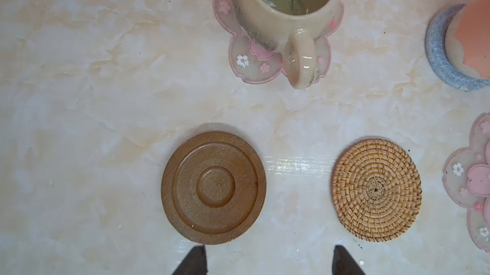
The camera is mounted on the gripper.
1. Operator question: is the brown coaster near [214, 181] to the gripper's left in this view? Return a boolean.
true
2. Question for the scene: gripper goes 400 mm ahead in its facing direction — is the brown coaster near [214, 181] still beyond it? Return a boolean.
false
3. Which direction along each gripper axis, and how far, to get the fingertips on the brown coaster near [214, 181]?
left: 56 mm, down: 90 mm, forward: 147 mm
